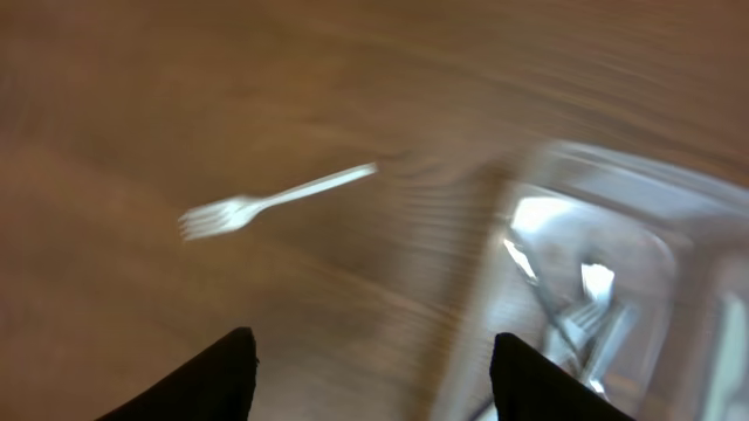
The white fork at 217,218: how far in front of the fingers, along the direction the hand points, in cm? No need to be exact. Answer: 24
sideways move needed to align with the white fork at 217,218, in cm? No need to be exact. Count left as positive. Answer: +15
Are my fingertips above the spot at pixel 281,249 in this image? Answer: no
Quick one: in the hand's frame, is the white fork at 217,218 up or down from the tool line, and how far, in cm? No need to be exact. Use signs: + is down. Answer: +9
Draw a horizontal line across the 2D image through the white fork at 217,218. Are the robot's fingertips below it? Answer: yes
